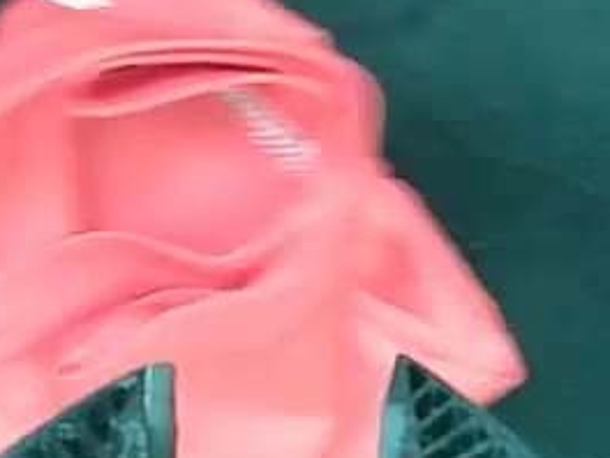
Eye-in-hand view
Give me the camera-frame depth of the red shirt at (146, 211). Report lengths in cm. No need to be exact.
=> 21 cm.
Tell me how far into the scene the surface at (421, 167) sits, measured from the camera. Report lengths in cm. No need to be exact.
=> 22 cm.
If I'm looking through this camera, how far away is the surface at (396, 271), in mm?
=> 218 mm.
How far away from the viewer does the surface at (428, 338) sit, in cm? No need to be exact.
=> 22 cm.
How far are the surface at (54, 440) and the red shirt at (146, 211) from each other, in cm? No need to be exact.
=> 10 cm.
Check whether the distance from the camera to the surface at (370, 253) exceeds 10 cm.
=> Yep.
